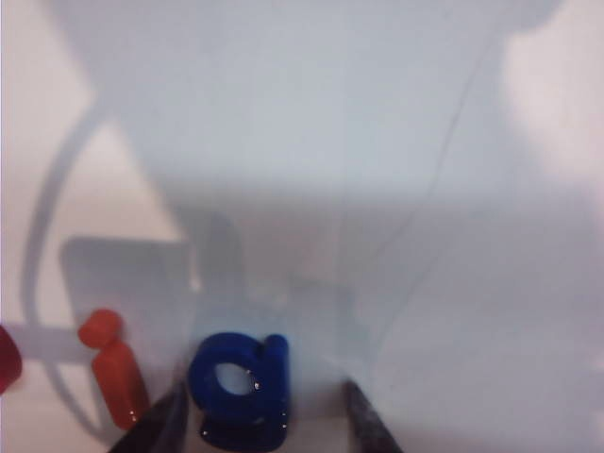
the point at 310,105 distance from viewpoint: 3.0 inches
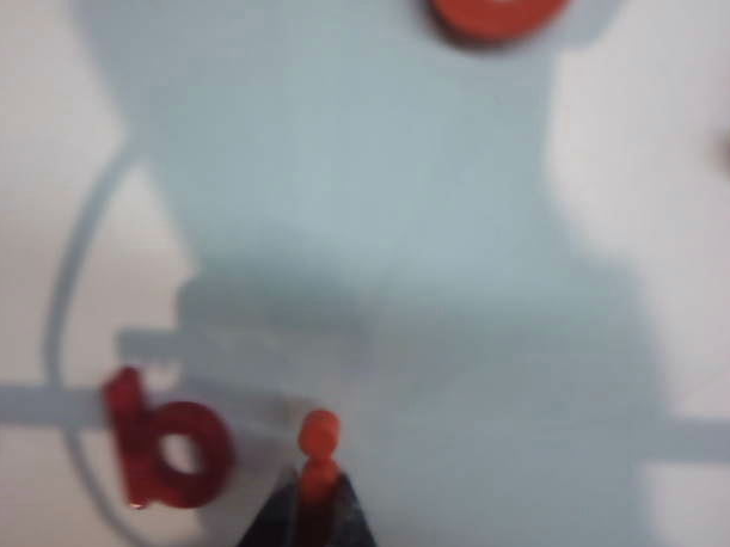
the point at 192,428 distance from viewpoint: 4.7 inches
